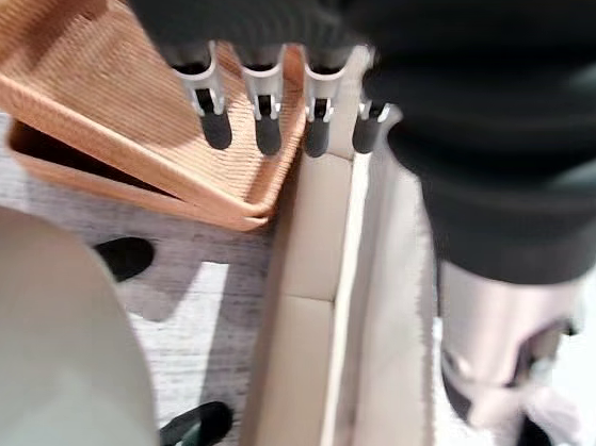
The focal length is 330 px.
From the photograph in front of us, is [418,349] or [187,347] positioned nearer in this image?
[418,349]

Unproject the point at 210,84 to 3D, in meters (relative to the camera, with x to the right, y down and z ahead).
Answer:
(-0.032, -0.050, 0.127)

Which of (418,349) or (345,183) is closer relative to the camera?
(418,349)

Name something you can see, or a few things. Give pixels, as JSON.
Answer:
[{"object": "wicker basket", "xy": [115, 137]}, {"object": "bed", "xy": [322, 328]}]

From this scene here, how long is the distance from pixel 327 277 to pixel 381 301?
88mm

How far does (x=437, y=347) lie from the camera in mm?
354

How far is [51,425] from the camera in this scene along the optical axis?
13.5 centimetres

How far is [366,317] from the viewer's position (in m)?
0.44

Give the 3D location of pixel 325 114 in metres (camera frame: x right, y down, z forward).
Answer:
(0.013, -0.049, 0.155)

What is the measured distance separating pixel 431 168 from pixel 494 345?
2.82 inches

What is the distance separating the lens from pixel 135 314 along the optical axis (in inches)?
24.08

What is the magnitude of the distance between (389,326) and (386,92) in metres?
0.39

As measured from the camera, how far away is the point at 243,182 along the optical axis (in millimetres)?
512

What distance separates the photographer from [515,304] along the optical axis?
91 millimetres

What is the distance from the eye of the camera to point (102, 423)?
0.16 meters

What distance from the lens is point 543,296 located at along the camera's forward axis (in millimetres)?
87

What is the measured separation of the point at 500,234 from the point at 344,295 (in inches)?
16.05

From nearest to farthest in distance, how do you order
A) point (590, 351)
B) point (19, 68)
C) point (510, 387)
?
point (510, 387) < point (590, 351) < point (19, 68)
